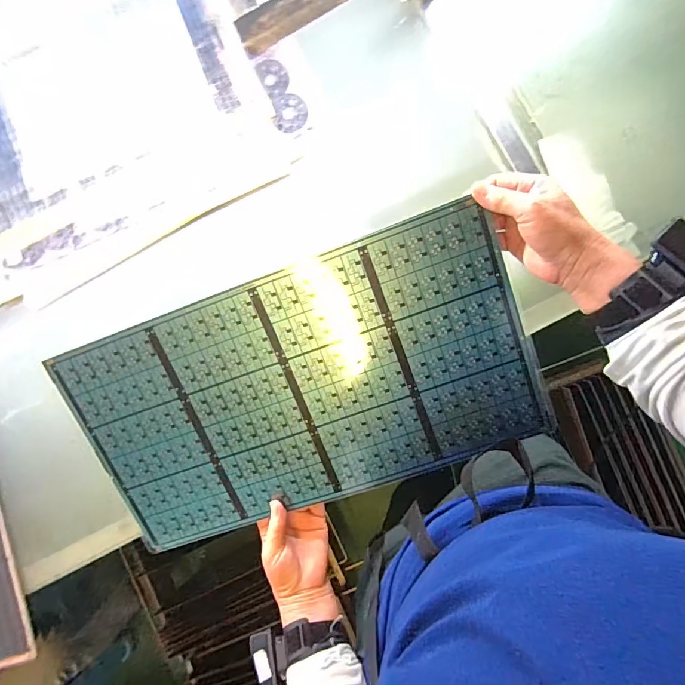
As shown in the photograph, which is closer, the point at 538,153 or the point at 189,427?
the point at 189,427

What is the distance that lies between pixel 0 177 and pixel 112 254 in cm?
22.0

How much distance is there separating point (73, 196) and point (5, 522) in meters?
0.512

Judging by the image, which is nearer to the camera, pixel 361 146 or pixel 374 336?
pixel 374 336

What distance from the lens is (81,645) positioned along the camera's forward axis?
1.058 metres

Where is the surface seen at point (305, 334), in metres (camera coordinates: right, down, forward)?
(-0.041, -0.010, 0.473)

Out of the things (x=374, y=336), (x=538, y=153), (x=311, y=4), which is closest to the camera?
(x=311, y=4)

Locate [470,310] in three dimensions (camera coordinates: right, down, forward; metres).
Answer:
(0.140, -0.035, 0.455)

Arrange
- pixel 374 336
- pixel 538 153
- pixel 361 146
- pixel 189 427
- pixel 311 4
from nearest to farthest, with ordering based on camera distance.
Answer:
pixel 311 4 → pixel 374 336 → pixel 189 427 → pixel 538 153 → pixel 361 146

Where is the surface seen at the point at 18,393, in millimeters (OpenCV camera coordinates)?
(-523, 81, 699)

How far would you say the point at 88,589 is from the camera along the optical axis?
42.19 inches

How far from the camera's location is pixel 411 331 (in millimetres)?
465

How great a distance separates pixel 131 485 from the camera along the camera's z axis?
541 millimetres

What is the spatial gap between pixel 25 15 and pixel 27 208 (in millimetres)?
277

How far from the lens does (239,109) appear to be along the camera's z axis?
24.44 inches

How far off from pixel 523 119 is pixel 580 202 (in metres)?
0.146

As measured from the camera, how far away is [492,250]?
435 mm

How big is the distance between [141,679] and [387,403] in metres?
1.686

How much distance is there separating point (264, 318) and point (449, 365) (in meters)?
0.214

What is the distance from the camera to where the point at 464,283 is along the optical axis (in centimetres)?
44.6

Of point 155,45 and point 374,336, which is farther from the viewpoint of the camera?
point 155,45

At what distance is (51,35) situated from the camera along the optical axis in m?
0.635

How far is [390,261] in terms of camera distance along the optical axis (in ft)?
1.455
